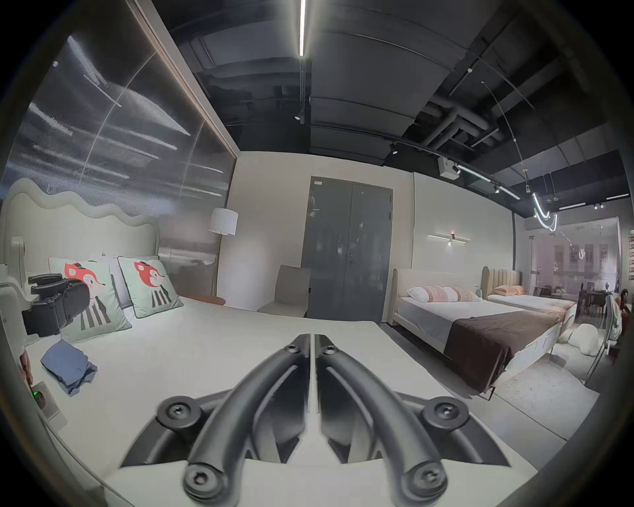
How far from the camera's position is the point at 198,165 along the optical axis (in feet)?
6.20

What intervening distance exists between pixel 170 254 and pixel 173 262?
0.327 feet

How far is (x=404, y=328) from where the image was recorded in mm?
2575

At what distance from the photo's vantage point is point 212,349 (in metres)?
0.67

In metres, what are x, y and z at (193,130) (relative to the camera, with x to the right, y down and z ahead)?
(-1.450, -1.453, 1.564)

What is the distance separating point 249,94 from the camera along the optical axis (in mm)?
2423

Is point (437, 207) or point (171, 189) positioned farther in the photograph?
point (437, 207)

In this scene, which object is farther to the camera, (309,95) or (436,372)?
(309,95)

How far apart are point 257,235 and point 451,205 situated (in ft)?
12.25

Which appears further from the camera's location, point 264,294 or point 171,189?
point 264,294

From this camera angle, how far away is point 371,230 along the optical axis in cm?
300.8

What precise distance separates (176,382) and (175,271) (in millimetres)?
1770

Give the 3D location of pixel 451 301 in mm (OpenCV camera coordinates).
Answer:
(2097, 731, 2379)

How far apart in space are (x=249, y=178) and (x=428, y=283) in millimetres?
3505

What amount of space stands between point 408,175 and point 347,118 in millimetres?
1743

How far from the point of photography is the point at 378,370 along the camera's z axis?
670 mm

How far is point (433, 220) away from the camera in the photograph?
3047 millimetres

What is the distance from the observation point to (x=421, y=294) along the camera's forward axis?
244.2 centimetres

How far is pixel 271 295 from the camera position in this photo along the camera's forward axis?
283.8 cm

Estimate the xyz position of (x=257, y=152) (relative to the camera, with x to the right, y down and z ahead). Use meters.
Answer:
(-1.055, -1.827, 2.933)

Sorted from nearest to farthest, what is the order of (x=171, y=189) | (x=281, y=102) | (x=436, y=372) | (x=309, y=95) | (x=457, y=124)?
(x=436, y=372) → (x=171, y=189) → (x=309, y=95) → (x=457, y=124) → (x=281, y=102)

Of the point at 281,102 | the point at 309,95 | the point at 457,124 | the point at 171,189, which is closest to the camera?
the point at 171,189

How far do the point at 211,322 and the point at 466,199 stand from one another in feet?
15.56
